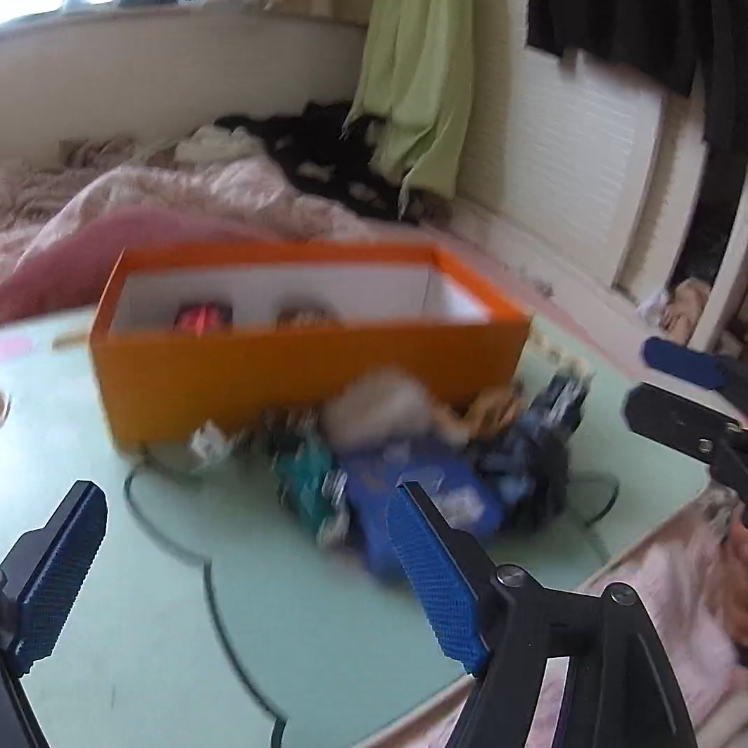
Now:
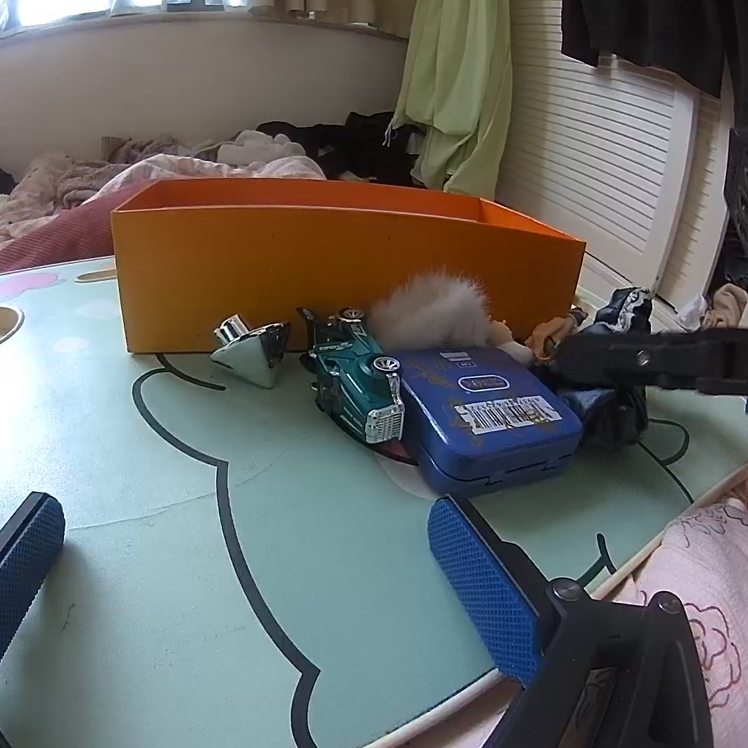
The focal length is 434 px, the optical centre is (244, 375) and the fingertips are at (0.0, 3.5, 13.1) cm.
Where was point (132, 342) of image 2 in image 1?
[116, 436]
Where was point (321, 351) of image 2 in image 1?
[281, 461]
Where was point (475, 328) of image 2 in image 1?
[416, 423]
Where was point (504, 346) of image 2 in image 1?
[442, 435]
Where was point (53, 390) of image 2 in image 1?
[52, 489]
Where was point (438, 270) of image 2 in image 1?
[387, 365]
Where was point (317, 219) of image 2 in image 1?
[275, 341]
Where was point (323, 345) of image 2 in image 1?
[282, 455]
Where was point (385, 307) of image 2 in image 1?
[338, 407]
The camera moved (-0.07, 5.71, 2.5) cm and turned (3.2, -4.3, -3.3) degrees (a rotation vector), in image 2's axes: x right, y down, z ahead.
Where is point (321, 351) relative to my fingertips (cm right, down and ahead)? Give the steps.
In image 1: (281, 461)
Lens distortion: small
Corrected for the turn = (281, 461) rotated by (-3.2, 4.3, 3.3) degrees = (309, 490)
Shift in y = 490 − 351 = 139 px
Pixels from centre = 490 − 375 = 115 px
Depth = (focal length × move down − pixels from centre × move ahead) / shift = (434 × 5.71 − 115 × 2.5) / 139 = (2478.14 − 287.5) / 139 = 2190.64 / 139 = 15.8 cm
Right of the camera = (x − centre x) × depth / focal length = (321 − 244) × 15.8 / 434 = 2.8 cm
Down from the camera = (y − centre y) × depth / focal length = (351 − 375) × 15.8 / 434 = -0.9 cm
From the fingertips = (right, down, depth) − fingertips = (2.8, -0.9, 15.8) − (0.0, 3.5, 13.1) = (2.8, -4.4, 2.7) cm
Between the fingers? no
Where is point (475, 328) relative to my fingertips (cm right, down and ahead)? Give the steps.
In image 1: (416, 423)
Lens distortion: noticeable, but triangulation still works here
Corrected for the turn = (416, 423) rotated by (-3.2, 4.3, 3.3) degrees = (453, 461)
Shift in y = 461 − 328 = 133 px
Pixels from centre = 461 − 375 = 86 px
Depth = (focal length × move down − pixels from centre × move ahead) / shift = (434 × 5.71 − 86 × 2.5) / 133 = (2478.14 − 215) / 133 = 2263.14 / 133 = 17.0 cm
Right of the camera ≈ 10.1 cm
Down from the camera ≈ -2.1 cm
From the fingertips = (right, down, depth) − fingertips = (10.1, -2.1, 17.0) − (0.0, 3.5, 13.1) = (10.1, -5.6, 3.9) cm
Between the fingers? no
